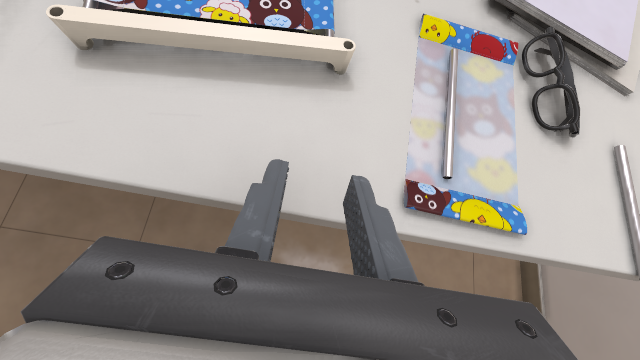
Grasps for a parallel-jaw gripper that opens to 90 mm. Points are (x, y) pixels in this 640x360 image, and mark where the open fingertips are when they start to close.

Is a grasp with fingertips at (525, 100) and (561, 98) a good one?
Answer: Yes

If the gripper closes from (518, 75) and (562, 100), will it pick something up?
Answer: Yes

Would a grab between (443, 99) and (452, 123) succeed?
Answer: No

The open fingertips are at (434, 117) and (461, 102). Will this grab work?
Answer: No

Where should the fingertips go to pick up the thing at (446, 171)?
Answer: [[435, 107], [460, 114]]

